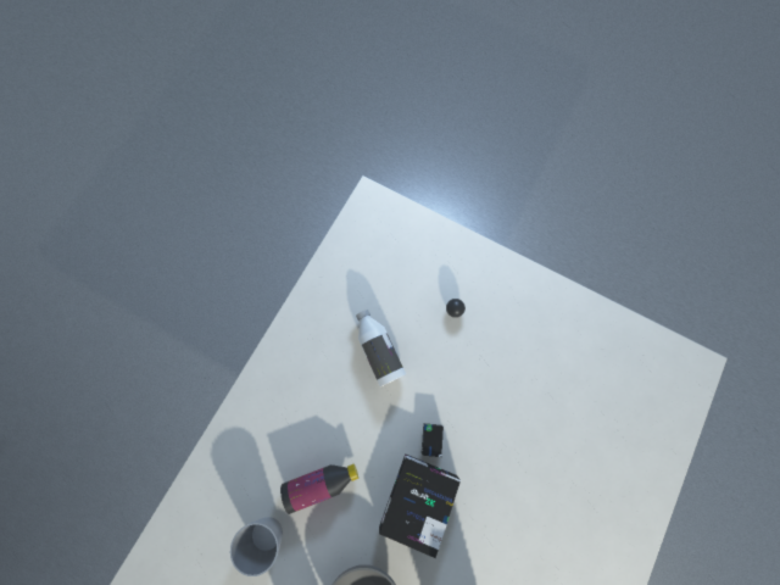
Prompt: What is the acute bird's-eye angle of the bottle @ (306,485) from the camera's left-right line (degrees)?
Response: 20

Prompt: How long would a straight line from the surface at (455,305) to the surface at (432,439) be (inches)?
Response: 11.1

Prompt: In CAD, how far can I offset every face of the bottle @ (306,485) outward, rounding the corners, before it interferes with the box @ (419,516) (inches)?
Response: 2.8

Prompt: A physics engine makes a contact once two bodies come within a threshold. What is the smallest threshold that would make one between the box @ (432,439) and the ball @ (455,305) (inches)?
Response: 9.0

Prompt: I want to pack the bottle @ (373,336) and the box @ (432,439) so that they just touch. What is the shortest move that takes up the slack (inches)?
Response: 4.2

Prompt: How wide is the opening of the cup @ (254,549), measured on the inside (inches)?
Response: 3.2

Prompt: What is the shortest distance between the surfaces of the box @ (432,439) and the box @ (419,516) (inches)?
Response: 0.5

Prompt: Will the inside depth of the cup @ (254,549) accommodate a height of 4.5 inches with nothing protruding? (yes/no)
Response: no

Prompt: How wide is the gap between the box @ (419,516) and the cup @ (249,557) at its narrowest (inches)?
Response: 7.2

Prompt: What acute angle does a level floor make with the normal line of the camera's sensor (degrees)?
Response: 77

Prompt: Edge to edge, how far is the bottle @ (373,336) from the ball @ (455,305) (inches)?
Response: 5.5

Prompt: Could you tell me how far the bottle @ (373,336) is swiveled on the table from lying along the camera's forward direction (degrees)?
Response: 25

